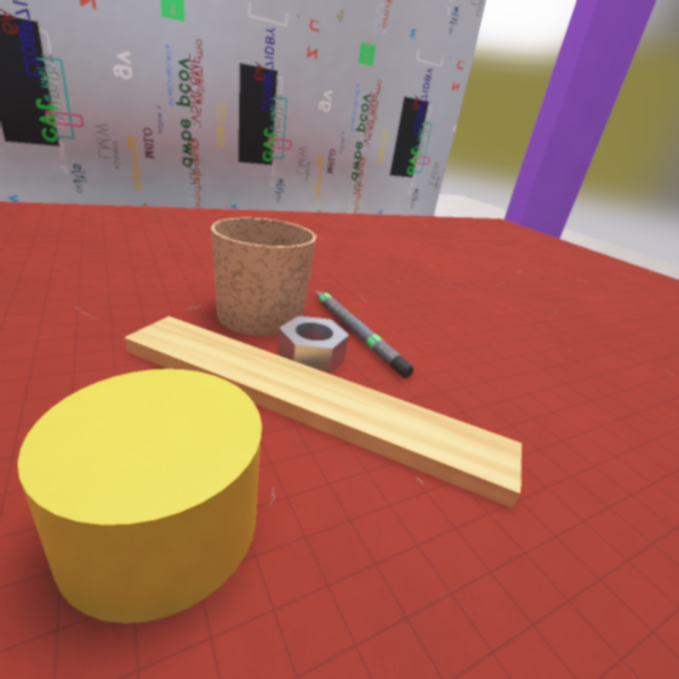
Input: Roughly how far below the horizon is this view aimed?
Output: 29 deg
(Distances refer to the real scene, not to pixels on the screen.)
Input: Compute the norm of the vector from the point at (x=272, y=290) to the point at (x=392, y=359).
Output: 0.08 m
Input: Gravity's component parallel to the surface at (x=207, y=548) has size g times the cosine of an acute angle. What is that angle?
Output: 0 deg
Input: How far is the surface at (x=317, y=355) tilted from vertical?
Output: 0 deg
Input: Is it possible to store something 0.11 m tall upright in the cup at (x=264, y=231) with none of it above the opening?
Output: no
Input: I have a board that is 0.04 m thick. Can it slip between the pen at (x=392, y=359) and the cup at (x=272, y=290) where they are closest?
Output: no
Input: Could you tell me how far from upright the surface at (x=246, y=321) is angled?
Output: 4 deg
